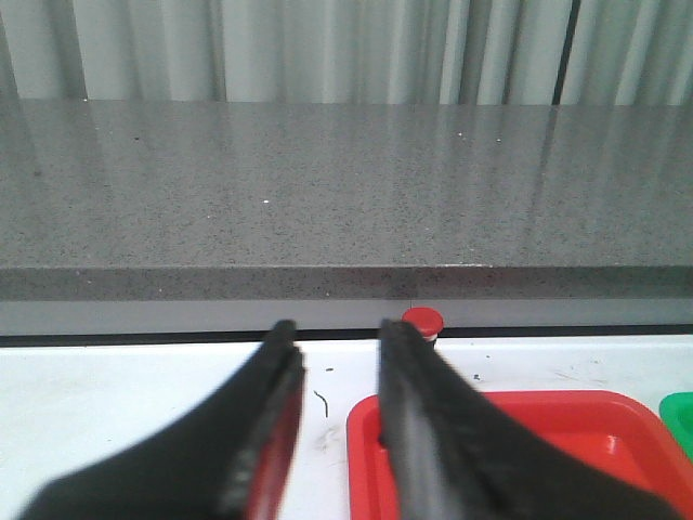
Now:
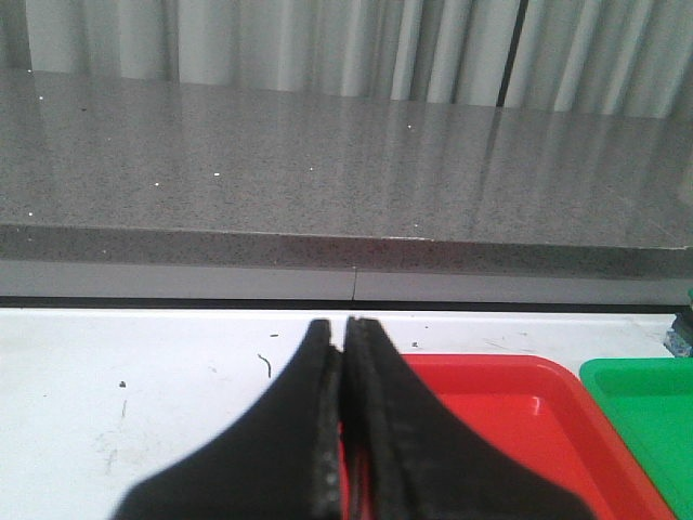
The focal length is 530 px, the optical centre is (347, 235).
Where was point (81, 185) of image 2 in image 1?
[137, 222]
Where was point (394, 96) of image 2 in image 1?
[443, 101]
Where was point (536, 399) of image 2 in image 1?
[611, 438]
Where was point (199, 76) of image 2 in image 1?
[246, 94]
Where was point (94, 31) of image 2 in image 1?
[144, 58]
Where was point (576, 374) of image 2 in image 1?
[655, 411]
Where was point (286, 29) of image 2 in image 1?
[329, 42]
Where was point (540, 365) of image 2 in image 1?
[615, 402]
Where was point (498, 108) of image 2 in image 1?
[554, 107]
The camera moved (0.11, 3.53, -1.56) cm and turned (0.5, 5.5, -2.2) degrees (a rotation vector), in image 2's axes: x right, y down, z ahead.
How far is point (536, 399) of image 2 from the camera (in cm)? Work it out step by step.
Same point in image 1: (611, 438)
Lens distortion: small
Without the rotation = (611, 438) rotated by (-0.5, -5.5, 2.2) degrees = (543, 444)
Shift in y = 444 - 399 = 45 px
Pixels from centre = 444 - 235 = 209 px
Depth = (focal length * move down - pixels from centre * move ahead) / shift = (530 * 3.53 - 209 * (-1.56)) / 45 = (1870.9 - (-326.04)) / 45 = 2196.94 / 45 = 48.8 cm
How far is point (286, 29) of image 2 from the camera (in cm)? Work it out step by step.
Same point in image 1: (329, 42)
Lens distortion: small
Without the rotation = (329, 42) rotated by (-0.5, -5.5, 2.2) degrees = (285, 44)
Shift in y = 44 - 29 = 15 px
Pixels from centre = 44 - 235 = -191 px
Depth = (focal length * move down - pixels from centre * move ahead) / shift = (530 * 3.53 - (-191) * (-1.56)) / 15 = (1870.9 - 297.96) / 15 = 1572.94 / 15 = 104.9 cm
